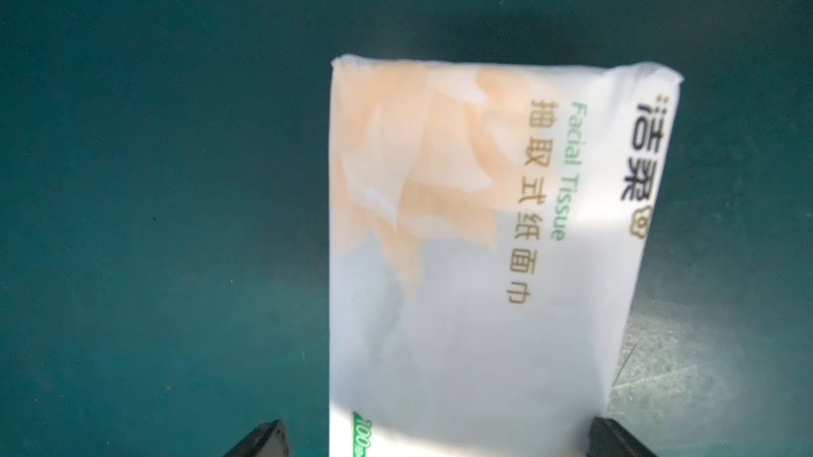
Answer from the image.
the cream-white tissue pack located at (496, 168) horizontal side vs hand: Right.
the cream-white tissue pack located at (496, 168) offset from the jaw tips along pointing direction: 1.2 centimetres.
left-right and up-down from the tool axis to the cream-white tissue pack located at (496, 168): Right by 1.4 centimetres, then up by 6.7 centimetres.
